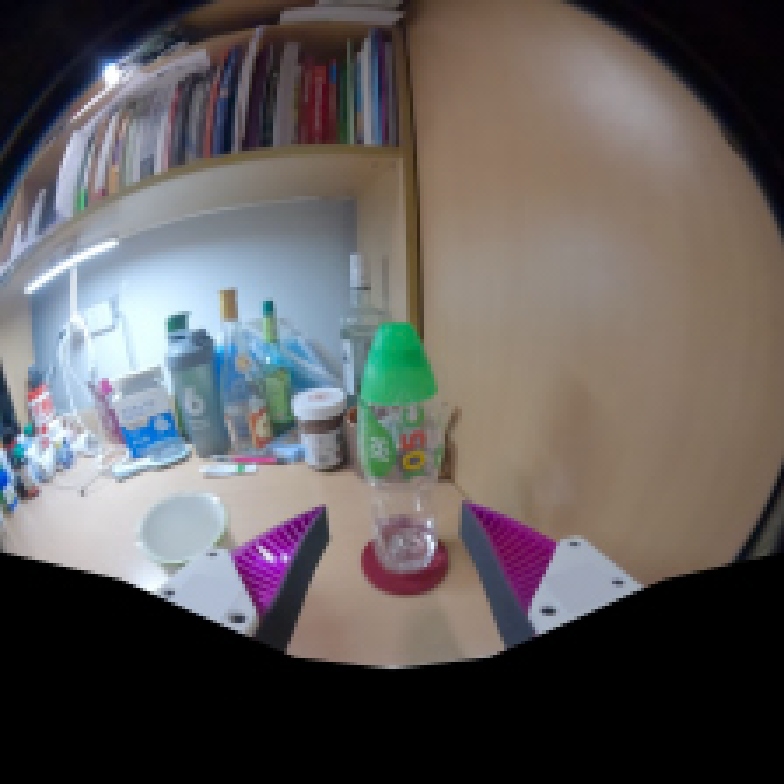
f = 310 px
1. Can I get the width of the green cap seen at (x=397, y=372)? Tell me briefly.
Looks like 0.042m.
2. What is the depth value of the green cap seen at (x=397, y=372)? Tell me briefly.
Approximately 0.196m.
